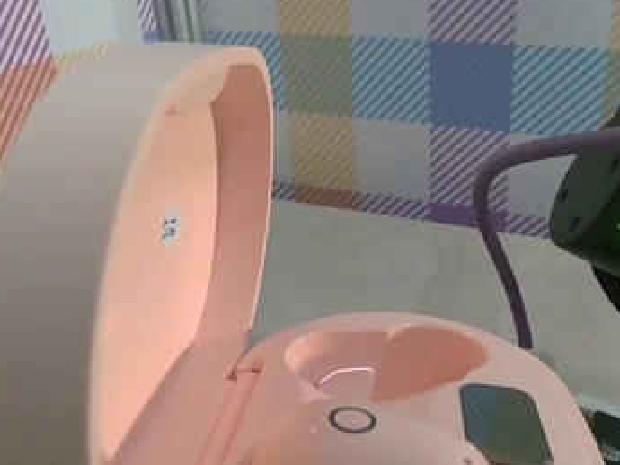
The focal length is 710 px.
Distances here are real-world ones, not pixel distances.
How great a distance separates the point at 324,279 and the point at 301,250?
61 millimetres

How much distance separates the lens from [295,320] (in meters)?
0.557

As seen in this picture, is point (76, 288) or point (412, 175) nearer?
point (76, 288)

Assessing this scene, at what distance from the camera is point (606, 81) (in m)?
0.639

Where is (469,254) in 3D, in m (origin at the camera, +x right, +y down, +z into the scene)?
(0.146, 0.020, 0.634)

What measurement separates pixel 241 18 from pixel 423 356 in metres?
0.768

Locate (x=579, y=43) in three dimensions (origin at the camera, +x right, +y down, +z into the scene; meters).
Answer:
(0.251, -0.177, 0.639)

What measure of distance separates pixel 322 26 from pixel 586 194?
1.803 ft

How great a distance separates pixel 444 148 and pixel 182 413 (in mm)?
697

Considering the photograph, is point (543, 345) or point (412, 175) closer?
point (543, 345)

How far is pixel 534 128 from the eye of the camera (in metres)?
0.691

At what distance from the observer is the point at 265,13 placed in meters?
0.793

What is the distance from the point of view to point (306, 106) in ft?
2.678

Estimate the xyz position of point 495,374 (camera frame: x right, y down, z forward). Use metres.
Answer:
(0.022, 0.017, 0.081)

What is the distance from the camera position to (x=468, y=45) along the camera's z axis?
69.4 cm

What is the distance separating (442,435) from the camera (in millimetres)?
59

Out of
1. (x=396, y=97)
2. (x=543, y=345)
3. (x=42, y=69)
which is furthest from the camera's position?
(x=396, y=97)

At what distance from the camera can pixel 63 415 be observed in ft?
0.158

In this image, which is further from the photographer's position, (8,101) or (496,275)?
(8,101)

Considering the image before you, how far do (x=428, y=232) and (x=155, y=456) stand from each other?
62.4cm

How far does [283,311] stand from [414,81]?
1.006 feet

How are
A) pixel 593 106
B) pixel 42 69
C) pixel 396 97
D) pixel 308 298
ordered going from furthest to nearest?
1. pixel 396 97
2. pixel 42 69
3. pixel 593 106
4. pixel 308 298

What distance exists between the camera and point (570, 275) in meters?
0.580
